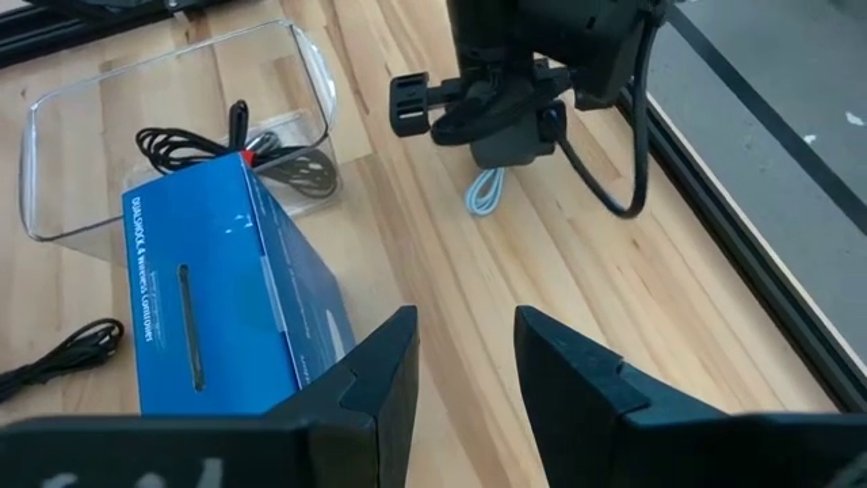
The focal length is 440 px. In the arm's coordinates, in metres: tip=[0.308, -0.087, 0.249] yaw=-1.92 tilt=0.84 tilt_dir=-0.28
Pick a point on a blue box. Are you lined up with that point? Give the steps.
Blue box: at (241, 327)
Where the gripper would land if lowered vertically: (472, 424)
Gap right in the picture ~ -0.096 m
Gap up in the picture ~ 0.021 m
Picture right, in the arm's axes = (cos(yaw), sin(yaw)) = (cos(-1.92), sin(-1.92)) = (-0.342, -0.940)
Picture up, in the arm's axes = (-sin(yaw), cos(yaw)) = (0.940, -0.342)
Move = gap right * picture right + gap up * picture up = -0.096 * (-0.342, -0.940) + 0.021 * (0.940, -0.342) = (0.053, 0.083) m
New position = tip + move = (0.308, -0.087) + (0.053, 0.083) = (0.361, -0.004) m
Distance to move = sqrt(0.053**2 + 0.083**2) = 0.098 m
Lined up (within 0.02 m)? 0.098 >= 0.02, so no
